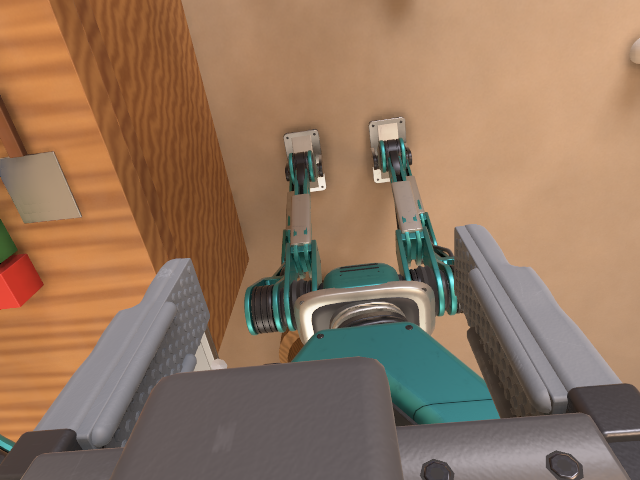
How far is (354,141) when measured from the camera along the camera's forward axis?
1389 millimetres

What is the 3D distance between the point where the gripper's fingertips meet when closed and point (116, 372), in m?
0.08

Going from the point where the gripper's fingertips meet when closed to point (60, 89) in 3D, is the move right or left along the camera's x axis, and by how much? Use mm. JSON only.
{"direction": "left", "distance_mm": 364}

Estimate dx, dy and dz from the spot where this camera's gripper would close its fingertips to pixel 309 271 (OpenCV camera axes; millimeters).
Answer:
(-21, 46, 623)

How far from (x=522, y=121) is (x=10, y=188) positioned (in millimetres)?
1357

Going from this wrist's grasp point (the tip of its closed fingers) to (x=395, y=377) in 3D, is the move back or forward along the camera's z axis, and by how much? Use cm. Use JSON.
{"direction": "forward", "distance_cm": 27.2}

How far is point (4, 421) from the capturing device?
3.031 feet

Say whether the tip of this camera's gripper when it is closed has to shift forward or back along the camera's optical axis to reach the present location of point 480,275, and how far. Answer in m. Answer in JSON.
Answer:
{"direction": "back", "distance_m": 0.038}

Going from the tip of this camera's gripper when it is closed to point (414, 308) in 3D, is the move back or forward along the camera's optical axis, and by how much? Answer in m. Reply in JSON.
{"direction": "forward", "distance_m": 0.470}

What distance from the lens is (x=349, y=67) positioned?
4.206 feet

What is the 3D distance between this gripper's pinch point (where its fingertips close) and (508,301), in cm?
6.8

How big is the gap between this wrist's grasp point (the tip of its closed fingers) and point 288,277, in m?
0.56

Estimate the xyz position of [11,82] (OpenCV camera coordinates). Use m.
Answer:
(-0.428, -0.219, 0.585)

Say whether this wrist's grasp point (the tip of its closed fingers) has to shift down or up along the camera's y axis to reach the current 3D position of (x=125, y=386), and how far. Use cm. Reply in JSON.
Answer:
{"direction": "down", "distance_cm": 2.3}

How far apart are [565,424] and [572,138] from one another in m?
1.56

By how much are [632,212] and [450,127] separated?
0.74 m

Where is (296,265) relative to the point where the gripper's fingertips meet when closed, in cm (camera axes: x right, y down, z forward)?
(-4.4, 3.4, 60.8)

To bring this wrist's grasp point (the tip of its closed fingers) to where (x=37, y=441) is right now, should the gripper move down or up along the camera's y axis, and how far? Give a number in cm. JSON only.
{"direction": "down", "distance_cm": 2.9}

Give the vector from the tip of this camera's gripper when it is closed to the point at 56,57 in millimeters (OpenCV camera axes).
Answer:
(-357, -259, 411)

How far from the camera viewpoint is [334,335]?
49.8 cm
